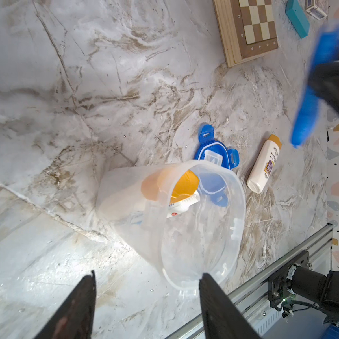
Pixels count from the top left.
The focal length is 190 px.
Could you estimate how far the blue four-tab lid at (x=211, y=147) is from the camera (inches)? 12.4 inches
I need the distance from the fingertips to the blue toothbrush at (x=306, y=108). I need it in inches. 8.1 inches
How far away from the viewer does the orange-capped bottle at (x=265, y=165) sit (inches)? 14.5 inches
Is the gripper's aim off the blue four-tab lid at (x=211, y=147) by no more than 2 inches? (Y/N) N
Operator question: is the orange-capped bottle at (x=265, y=165) on the right of the gripper? (Y/N) Y
